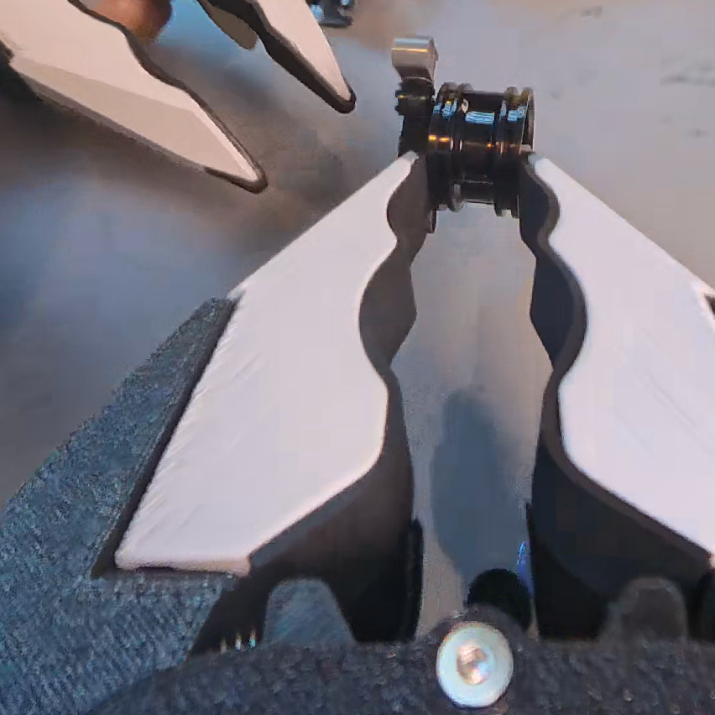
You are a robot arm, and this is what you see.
front-most of the surface at (x=86, y=21), the surface at (x=396, y=305):
The surface at (x=396, y=305)
deeper of the surface at (x=166, y=193) and the surface at (x=619, y=98):
The surface at (x=166, y=193)
depth excess of the surface at (x=550, y=638) over the surface at (x=708, y=331):
8.0 centimeters
the surface at (x=79, y=261) distance from lens:
26.4 centimeters
est. distance the surface at (x=79, y=261) to the surface at (x=86, y=21):
10.7 centimeters
